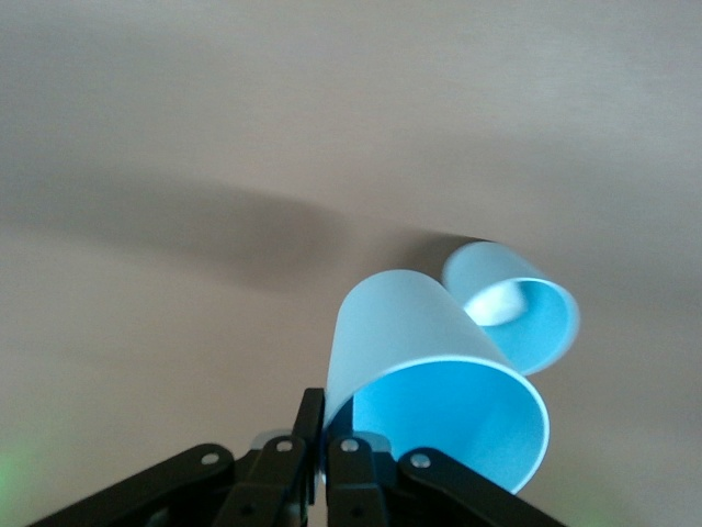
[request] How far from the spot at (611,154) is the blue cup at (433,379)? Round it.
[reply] I'd say 9 inches.
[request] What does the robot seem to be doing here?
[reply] It seems to be picking up or placing a cup with its gripper.
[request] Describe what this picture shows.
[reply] A black gripper is at the rim of a light blue cup, with another light blue cup just behind it on a plain greyish surface.
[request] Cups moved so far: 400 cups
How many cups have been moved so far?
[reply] 400 cups have been moved so far.
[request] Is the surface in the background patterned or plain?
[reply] It is plain, with only soft shadows and faint tints of light across it.
